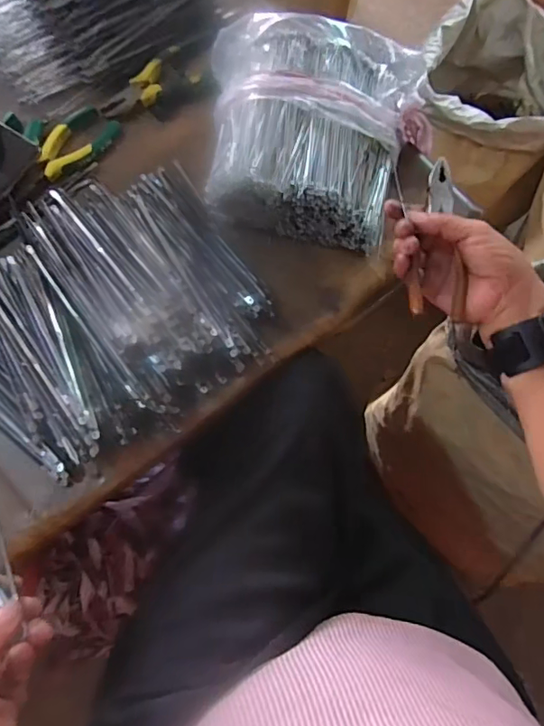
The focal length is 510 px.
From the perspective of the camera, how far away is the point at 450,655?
0.416m

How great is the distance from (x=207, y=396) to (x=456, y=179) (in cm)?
63.4

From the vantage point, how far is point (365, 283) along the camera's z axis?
494 mm

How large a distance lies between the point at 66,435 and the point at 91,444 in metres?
0.021

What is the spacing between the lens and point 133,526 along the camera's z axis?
902 millimetres

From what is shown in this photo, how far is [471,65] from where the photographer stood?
0.976m

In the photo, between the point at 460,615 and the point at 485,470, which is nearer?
the point at 460,615

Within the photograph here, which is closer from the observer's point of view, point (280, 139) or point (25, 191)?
point (280, 139)

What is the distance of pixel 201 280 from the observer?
0.468 metres

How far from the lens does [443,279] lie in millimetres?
428

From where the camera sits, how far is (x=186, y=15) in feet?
1.854

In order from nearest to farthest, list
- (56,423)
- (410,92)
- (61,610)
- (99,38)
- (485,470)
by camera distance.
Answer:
(56,423)
(410,92)
(99,38)
(485,470)
(61,610)

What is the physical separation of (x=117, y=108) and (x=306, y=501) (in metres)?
0.455

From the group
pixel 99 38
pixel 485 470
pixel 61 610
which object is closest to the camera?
pixel 99 38

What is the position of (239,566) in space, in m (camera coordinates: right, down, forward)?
(-0.025, 0.163, 0.429)

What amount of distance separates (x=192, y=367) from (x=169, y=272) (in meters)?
0.089

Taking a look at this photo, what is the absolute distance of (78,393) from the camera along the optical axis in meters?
0.434

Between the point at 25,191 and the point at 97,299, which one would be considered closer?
the point at 97,299

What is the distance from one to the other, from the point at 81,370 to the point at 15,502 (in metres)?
0.125

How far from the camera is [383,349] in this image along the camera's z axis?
3.559 ft

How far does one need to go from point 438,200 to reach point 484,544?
53.1 cm

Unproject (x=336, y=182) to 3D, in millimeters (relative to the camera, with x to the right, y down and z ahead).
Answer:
(57, -161, 444)

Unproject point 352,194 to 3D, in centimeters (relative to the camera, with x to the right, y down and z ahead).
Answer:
(7.3, -15.2, 45.0)
